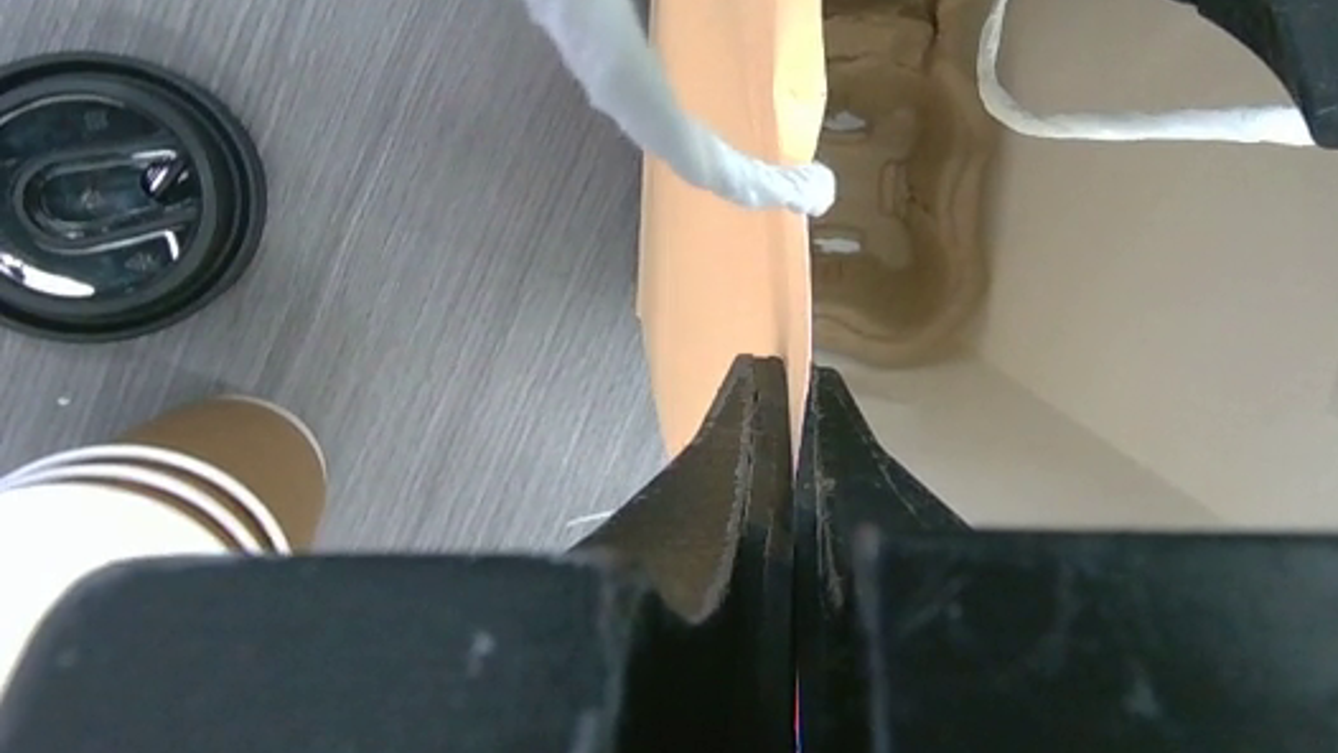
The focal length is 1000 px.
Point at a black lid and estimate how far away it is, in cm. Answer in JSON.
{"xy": [133, 181], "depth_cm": 29.7}
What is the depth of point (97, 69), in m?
0.303
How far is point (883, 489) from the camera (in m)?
0.090
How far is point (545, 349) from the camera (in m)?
0.373
